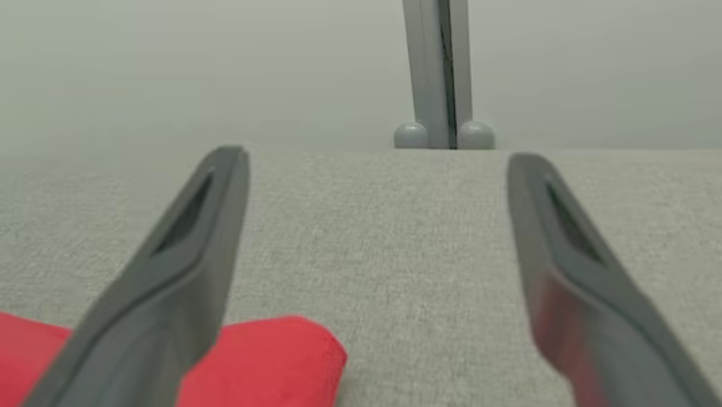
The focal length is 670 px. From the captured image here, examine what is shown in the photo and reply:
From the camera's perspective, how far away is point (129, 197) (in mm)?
411

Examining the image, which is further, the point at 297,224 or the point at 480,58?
the point at 480,58

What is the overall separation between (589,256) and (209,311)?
50 mm

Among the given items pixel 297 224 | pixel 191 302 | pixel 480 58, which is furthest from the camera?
pixel 480 58

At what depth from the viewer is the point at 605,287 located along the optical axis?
3.15 inches

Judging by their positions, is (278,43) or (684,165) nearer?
(684,165)

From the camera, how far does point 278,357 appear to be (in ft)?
0.76

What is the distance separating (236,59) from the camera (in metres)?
0.73

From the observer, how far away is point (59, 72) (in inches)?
31.34

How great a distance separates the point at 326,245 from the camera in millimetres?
335

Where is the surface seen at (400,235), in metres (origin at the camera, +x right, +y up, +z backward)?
(0.020, -0.015, -0.337)

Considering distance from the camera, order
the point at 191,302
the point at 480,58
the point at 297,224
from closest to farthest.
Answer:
the point at 191,302
the point at 297,224
the point at 480,58

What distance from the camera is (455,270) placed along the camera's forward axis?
1.001 ft

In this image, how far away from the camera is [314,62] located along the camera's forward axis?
0.71 meters

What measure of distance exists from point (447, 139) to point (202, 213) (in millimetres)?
647

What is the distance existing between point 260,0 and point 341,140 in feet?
0.59

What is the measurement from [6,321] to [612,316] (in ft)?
0.86

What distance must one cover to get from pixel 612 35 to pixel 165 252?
2.025 feet

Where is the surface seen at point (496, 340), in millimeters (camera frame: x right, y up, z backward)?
(53, -53, -265)

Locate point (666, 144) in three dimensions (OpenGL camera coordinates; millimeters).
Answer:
(313, 61, -662)

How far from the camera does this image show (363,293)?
299 mm

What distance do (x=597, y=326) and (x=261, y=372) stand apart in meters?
0.17
